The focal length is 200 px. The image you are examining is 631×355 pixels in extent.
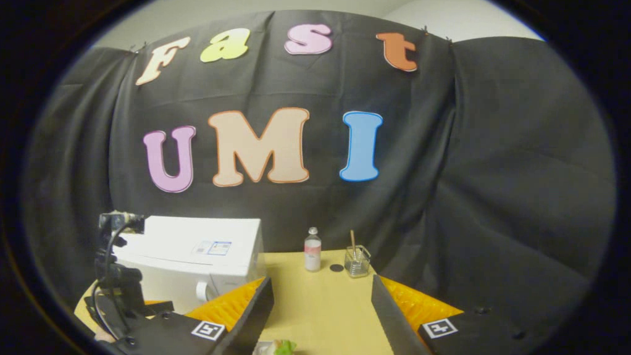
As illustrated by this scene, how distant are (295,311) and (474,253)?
27.11 inches

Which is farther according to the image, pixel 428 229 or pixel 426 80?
pixel 428 229

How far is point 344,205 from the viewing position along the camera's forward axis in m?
0.753

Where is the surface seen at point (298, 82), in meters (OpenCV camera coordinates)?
(-0.062, -0.387, 0.632)

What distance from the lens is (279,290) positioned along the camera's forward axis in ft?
1.725

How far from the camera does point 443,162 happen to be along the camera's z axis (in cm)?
74.9

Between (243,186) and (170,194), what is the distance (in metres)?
0.339

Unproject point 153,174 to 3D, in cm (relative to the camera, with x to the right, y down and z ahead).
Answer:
(-68.0, -4.1, 62.4)

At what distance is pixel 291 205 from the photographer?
28.28 inches

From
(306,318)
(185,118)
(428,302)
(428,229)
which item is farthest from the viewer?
(428,229)

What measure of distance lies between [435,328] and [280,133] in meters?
0.677

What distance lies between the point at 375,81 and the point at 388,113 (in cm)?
15.8

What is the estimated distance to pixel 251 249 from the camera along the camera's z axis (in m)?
0.394

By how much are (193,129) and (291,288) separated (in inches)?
28.19

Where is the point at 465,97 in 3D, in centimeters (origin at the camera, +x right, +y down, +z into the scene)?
(64.6, -42.6, 61.3)

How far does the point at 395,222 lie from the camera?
791 millimetres

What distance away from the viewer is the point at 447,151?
73.4cm

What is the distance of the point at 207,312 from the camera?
73 mm

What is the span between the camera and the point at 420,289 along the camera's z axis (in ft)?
2.568

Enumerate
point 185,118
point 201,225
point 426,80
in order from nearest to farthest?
point 201,225
point 185,118
point 426,80

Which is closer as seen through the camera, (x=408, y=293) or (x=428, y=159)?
(x=408, y=293)

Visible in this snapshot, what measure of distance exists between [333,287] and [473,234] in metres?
0.576

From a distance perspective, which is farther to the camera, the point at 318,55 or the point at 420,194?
the point at 420,194
